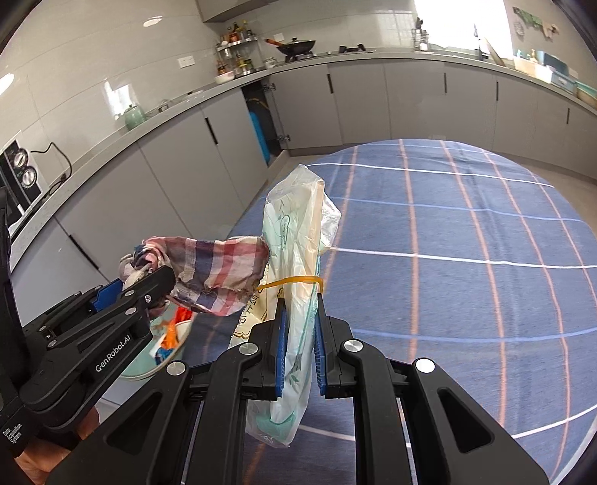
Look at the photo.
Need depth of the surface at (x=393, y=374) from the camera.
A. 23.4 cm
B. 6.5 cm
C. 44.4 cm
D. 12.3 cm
B
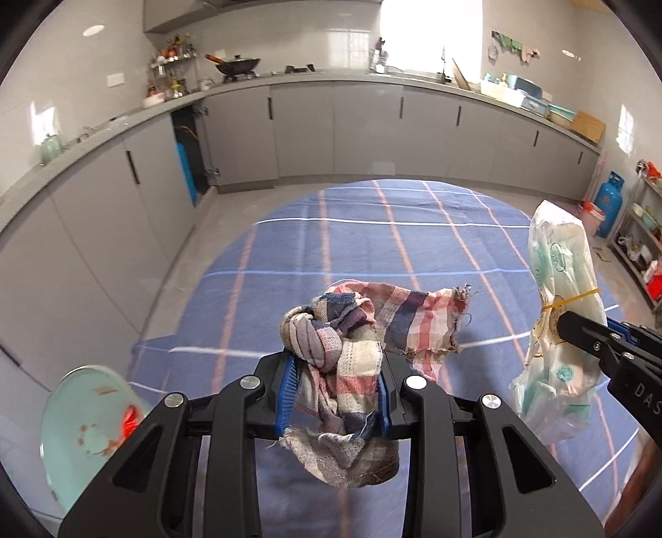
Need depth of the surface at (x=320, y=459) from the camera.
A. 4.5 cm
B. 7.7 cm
B
